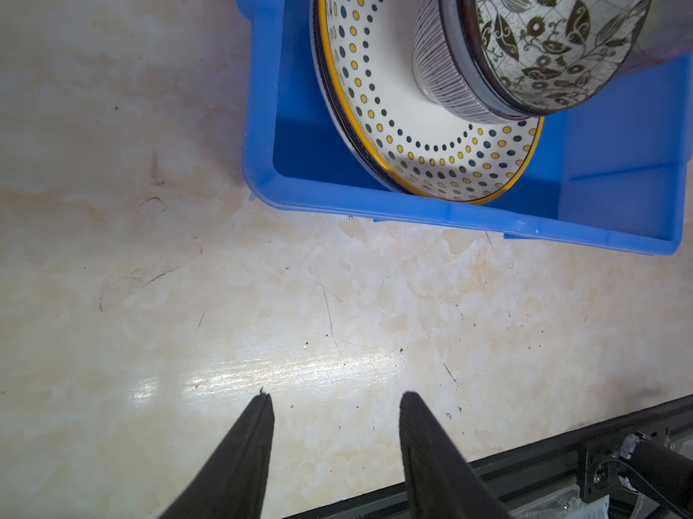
1. Looking at this photo, what's the depth of point (642, 417)?
Options: 44.7 cm | 13.9 cm | 7.8 cm | 25.0 cm
44.7 cm
2. Q: distance between point (363, 350) and point (520, 164)?
Options: 9.0 cm | 19.2 cm
19.2 cm
3. Compute the depth of point (363, 350) in camera coordinates.
Options: 6.3 cm | 12.8 cm | 25.9 cm
25.9 cm
